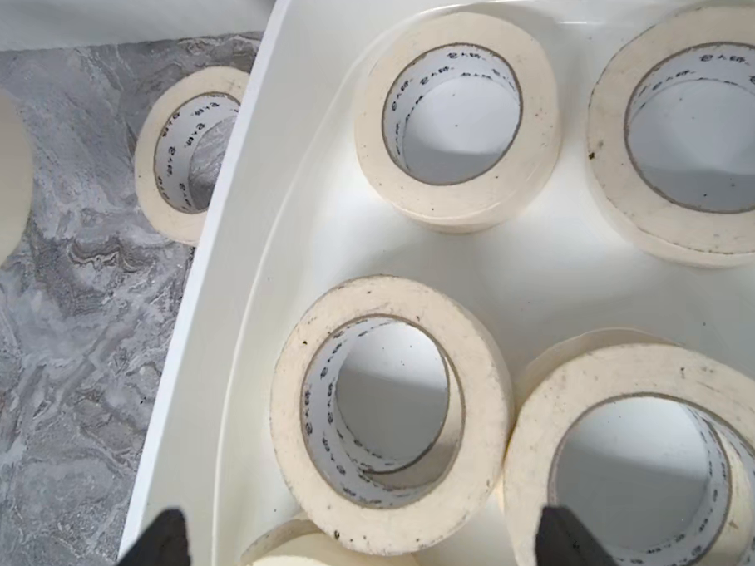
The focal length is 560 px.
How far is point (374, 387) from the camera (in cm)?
33.8
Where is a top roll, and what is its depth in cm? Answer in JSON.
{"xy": [473, 92], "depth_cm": 35.9}
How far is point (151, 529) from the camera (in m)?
0.09
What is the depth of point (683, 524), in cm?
26.8
